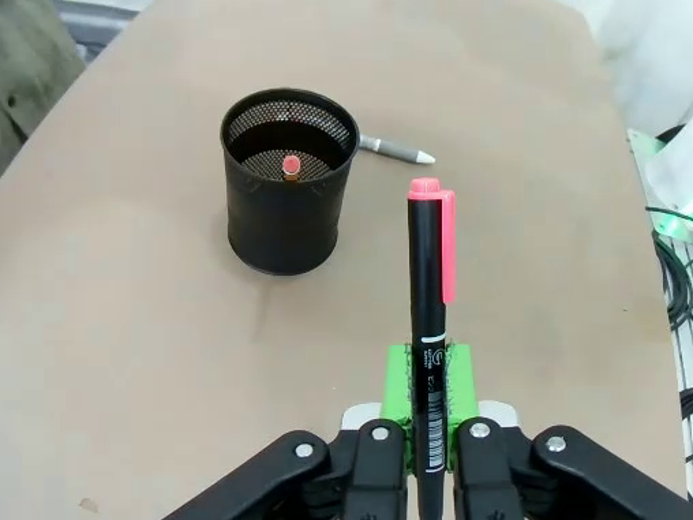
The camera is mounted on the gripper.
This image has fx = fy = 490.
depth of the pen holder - 0.268 m.
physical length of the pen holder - 0.121 m.
